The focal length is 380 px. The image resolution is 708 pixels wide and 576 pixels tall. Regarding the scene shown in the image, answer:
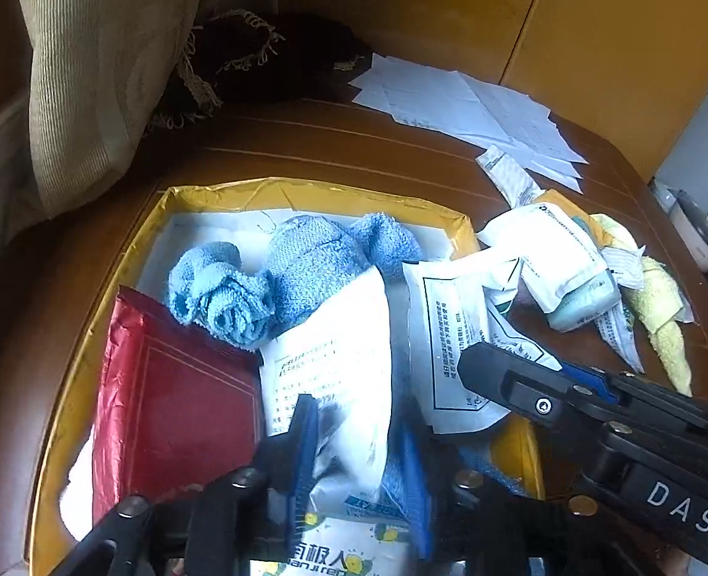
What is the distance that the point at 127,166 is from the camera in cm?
22.8

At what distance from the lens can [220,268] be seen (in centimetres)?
14.0

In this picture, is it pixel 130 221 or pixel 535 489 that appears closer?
pixel 535 489

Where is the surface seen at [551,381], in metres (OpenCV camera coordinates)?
(0.064, 0.029, 0.108)

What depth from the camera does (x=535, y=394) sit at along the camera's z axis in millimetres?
108

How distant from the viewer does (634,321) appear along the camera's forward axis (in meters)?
0.273

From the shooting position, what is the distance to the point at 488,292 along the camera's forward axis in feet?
0.518

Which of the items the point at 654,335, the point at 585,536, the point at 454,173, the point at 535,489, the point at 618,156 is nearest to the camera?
the point at 585,536

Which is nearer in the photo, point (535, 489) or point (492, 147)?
point (535, 489)

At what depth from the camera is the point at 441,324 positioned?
148 mm

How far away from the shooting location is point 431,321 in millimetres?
148

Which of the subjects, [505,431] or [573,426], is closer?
[573,426]

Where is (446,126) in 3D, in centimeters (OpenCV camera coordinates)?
(10.7, -18.7, 40.2)

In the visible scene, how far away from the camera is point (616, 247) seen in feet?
0.895

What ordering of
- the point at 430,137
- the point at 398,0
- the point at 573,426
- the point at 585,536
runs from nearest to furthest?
the point at 585,536 < the point at 573,426 < the point at 430,137 < the point at 398,0

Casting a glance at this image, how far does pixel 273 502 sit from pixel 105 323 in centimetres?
12.5

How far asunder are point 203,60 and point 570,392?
0.397 metres

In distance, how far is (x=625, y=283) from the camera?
0.768ft

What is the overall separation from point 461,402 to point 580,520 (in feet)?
0.263

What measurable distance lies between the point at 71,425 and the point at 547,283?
263mm

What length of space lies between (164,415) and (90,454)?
0.039 meters

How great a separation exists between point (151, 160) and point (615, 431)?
1.114ft

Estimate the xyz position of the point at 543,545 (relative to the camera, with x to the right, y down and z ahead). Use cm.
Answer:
(4.0, 5.4, 5.9)
